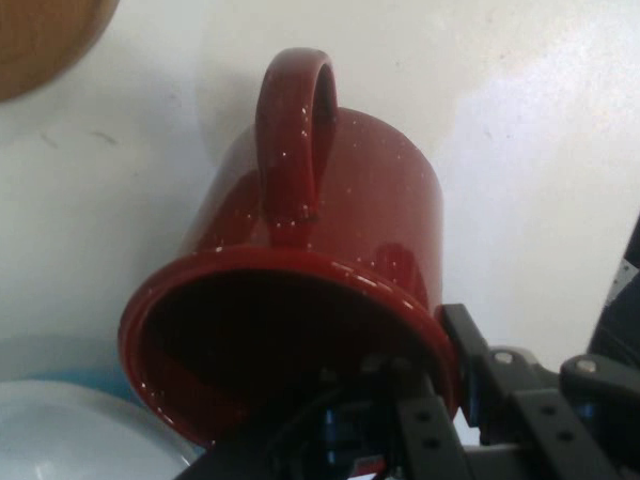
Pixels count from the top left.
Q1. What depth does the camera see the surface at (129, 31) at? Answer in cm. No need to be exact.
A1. That's 27 cm.

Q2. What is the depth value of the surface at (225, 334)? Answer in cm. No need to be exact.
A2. I'd estimate 21 cm.

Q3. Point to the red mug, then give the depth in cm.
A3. (330, 236), 14 cm

